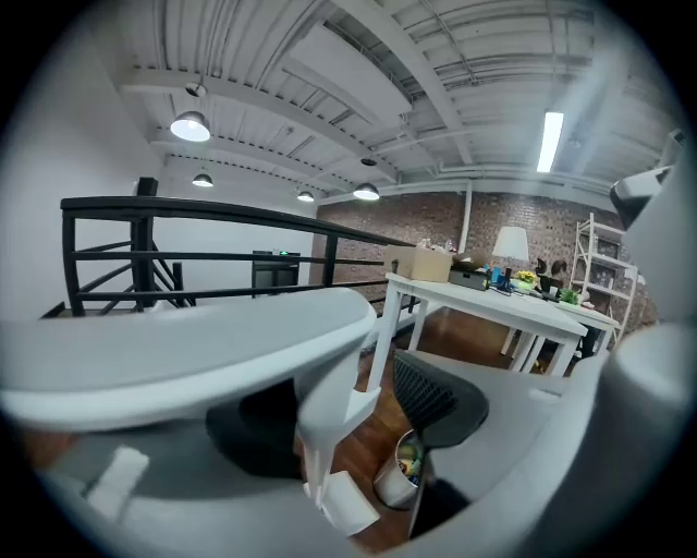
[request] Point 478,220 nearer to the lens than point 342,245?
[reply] Yes.
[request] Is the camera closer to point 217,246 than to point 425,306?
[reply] No.
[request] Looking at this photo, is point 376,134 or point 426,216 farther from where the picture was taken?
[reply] Point 426,216.
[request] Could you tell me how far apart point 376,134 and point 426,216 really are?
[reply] 6.7 feet.
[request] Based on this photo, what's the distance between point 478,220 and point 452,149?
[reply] 4.8 feet.
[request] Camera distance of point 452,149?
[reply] 7.7 feet.
